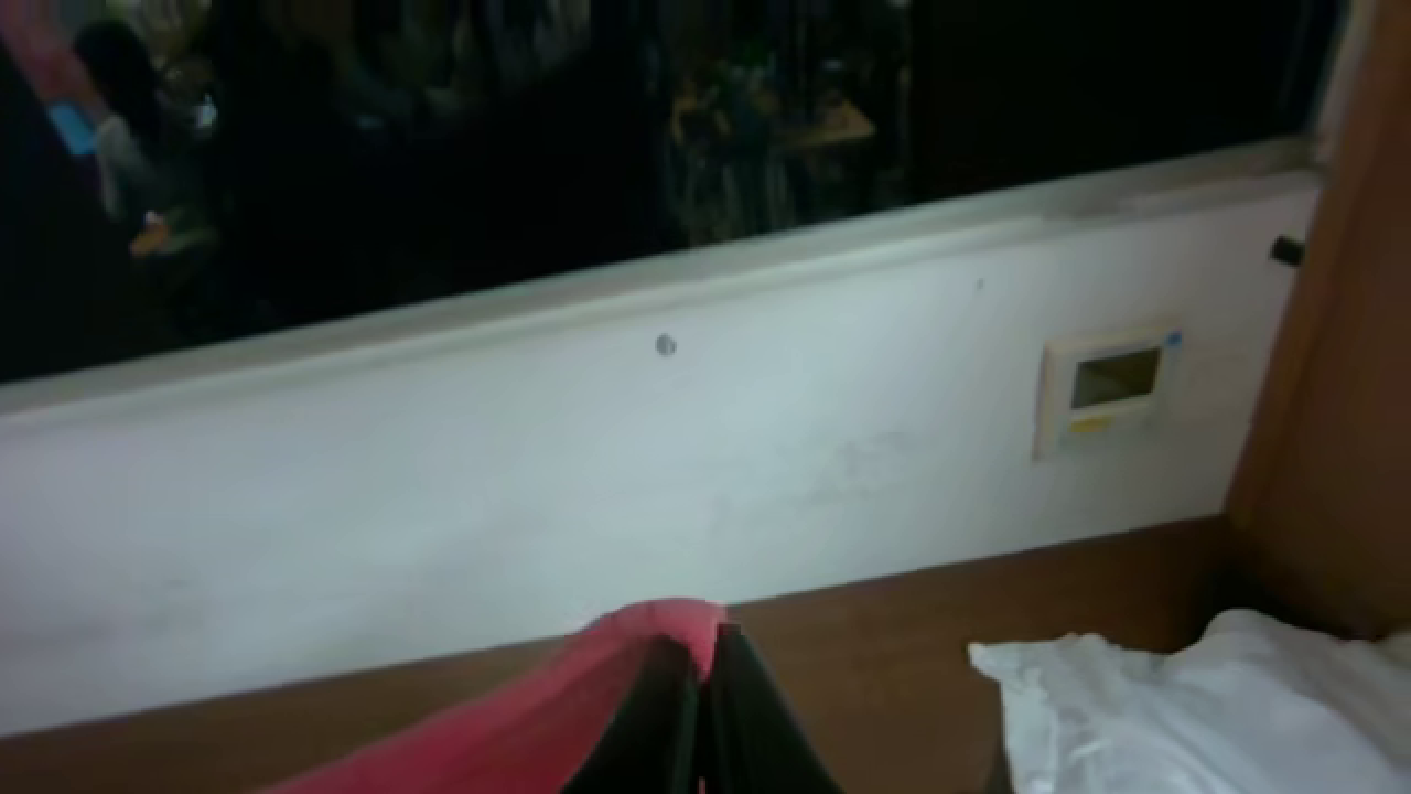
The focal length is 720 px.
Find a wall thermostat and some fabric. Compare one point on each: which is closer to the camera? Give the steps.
Wall thermostat: at (1110, 371), depth ≈ 67.0 cm
Fabric: at (1266, 713), depth ≈ 55.9 cm
Compare the depths: 55.9 < 67.0
Closer: fabric
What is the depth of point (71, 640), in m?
0.73
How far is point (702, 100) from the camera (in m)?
0.56
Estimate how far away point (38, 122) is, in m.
0.53
